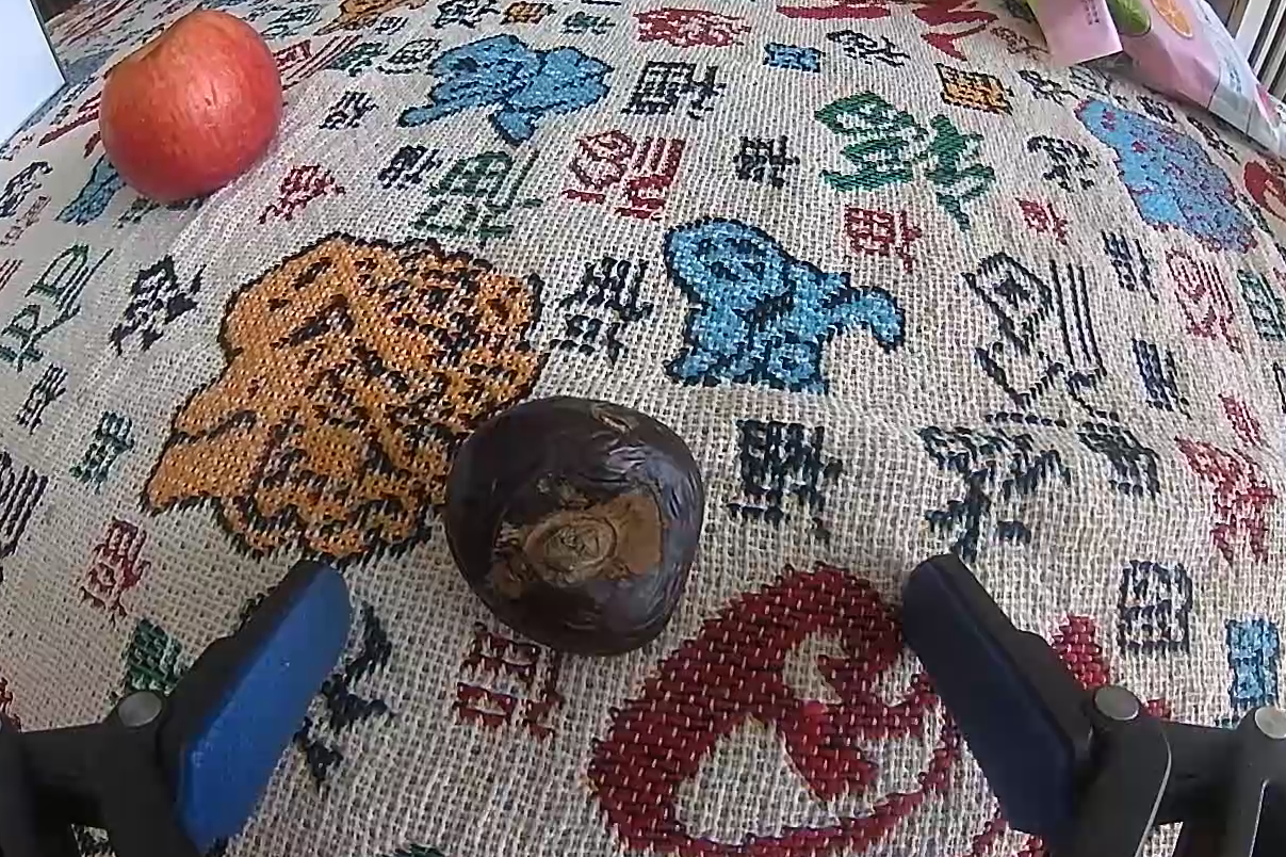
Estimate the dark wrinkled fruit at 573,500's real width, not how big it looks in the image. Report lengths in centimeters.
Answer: About 3.9 centimeters.
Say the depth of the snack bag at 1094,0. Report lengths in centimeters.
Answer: About 20.3 centimeters.
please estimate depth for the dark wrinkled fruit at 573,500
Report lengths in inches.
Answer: About 3.7 inches.
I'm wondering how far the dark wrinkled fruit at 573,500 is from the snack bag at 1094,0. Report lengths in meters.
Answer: About 0.311 meters.
